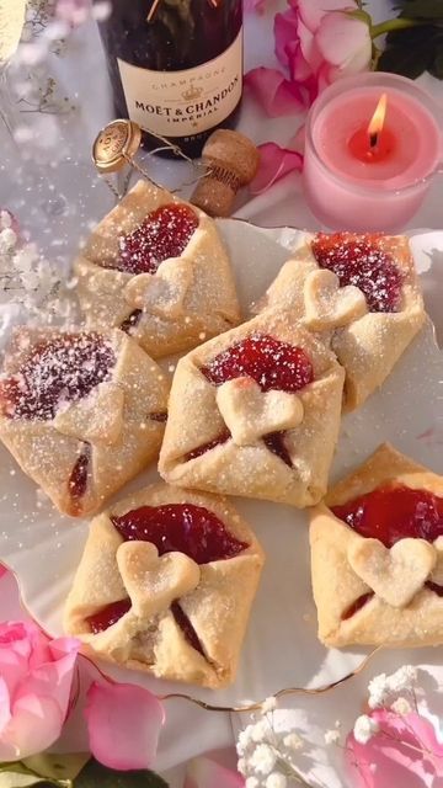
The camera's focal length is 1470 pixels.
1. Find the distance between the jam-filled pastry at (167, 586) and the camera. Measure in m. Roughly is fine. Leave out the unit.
0.70
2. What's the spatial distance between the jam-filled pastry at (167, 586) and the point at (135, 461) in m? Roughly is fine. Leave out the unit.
0.07
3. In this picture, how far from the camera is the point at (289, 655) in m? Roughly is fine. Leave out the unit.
0.72
